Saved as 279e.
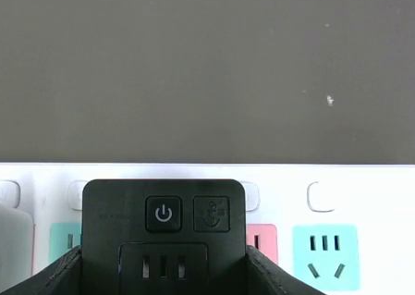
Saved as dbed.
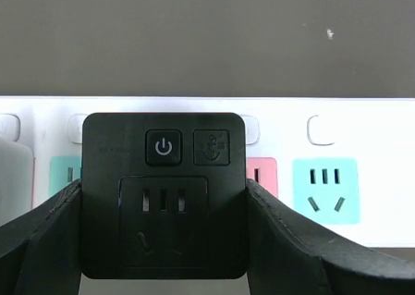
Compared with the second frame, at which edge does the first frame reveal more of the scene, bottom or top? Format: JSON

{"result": "top"}

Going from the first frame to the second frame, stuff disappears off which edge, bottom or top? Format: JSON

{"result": "top"}

